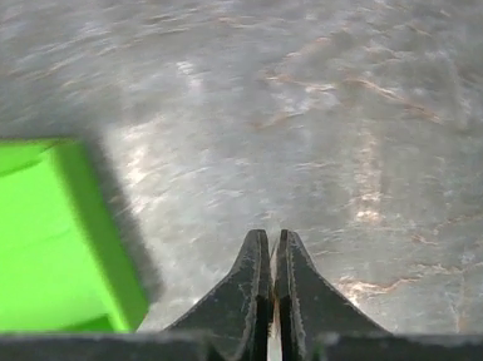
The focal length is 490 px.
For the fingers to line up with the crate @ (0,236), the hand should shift 0.12 meters left.
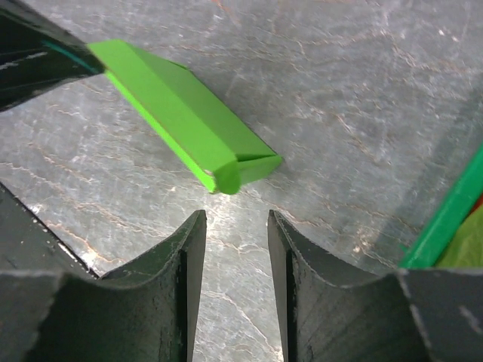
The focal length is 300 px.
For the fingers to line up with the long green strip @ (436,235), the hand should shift 0.11 meters right.
